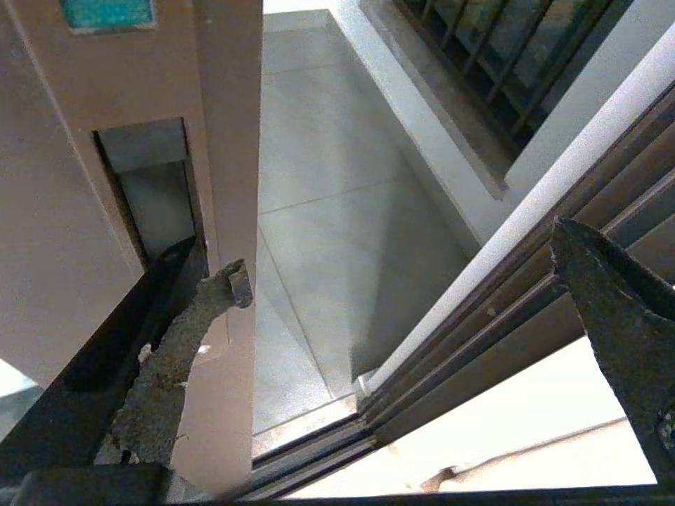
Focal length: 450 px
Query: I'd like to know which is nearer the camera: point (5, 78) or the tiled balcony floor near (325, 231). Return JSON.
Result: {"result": "point (5, 78)"}
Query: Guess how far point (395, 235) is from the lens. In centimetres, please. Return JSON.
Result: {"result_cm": 138.4}
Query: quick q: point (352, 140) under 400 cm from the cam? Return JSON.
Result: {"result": true}
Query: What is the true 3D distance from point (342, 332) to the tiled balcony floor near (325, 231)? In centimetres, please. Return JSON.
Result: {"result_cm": 30.5}
